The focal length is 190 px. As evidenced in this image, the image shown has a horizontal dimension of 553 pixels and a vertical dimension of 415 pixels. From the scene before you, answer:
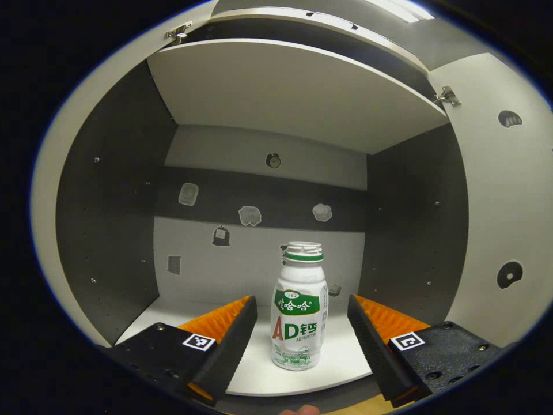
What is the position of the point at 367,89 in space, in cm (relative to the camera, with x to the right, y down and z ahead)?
(12.2, -19.6, 19.0)

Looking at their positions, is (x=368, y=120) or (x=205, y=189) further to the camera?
(x=205, y=189)

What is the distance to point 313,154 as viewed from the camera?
0.39m

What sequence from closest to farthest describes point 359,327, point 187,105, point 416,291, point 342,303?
point 359,327 < point 416,291 < point 187,105 < point 342,303

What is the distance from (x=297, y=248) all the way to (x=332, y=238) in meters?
0.26

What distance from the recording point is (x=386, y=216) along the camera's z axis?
348mm

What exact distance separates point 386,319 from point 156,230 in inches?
15.65

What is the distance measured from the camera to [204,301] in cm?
33.0

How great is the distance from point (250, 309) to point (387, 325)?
10.5 centimetres

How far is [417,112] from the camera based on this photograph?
19.7 cm

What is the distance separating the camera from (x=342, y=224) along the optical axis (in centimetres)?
40.2

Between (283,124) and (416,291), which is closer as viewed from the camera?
(416,291)

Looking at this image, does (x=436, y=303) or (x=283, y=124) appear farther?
(x=283, y=124)

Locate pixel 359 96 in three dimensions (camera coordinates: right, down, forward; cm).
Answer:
(11.7, -19.4, 21.1)

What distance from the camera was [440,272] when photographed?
0.613 feet

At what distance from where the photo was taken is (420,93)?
219 millimetres

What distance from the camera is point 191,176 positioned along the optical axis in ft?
1.13

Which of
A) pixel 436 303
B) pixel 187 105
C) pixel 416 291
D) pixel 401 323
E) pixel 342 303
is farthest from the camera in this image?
pixel 342 303

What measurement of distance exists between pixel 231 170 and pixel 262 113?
0.14 m

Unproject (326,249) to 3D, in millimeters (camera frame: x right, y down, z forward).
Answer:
(110, 109, 392)

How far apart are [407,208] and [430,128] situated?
189mm

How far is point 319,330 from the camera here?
0.472ft

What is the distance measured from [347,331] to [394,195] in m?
0.33
